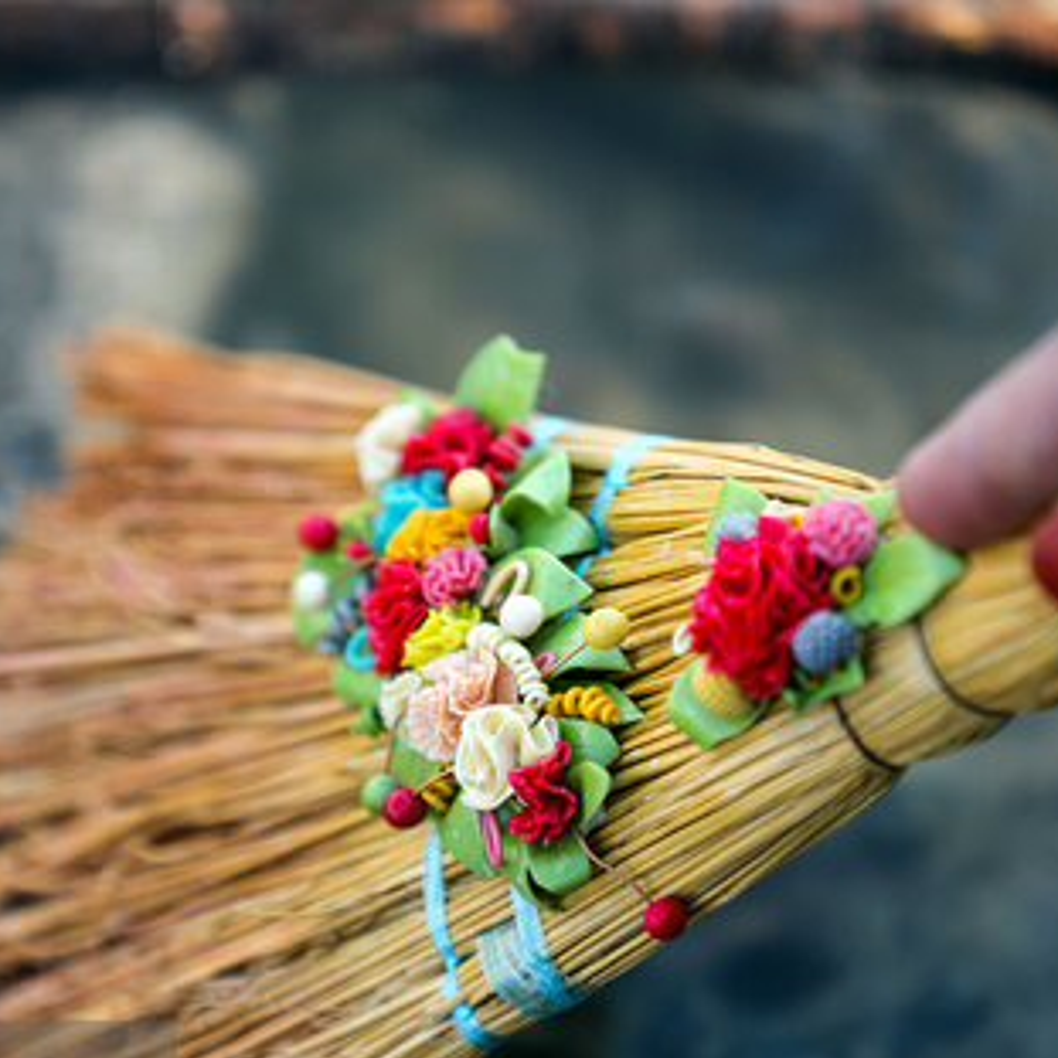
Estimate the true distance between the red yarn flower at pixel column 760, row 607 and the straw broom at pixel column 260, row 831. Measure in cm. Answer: 13.6 centimeters
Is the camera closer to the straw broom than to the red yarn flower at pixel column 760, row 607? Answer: No
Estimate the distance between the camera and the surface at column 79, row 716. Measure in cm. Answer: 58.7 centimeters
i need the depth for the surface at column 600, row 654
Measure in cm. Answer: 47.6 centimeters
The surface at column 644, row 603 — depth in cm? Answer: 48.1 centimeters
